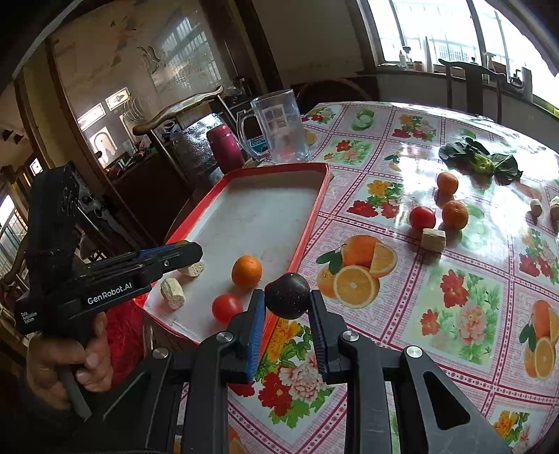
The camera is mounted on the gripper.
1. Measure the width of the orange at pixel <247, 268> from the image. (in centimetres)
roughly 3.2 centimetres
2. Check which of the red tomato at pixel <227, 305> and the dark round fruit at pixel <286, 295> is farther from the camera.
the red tomato
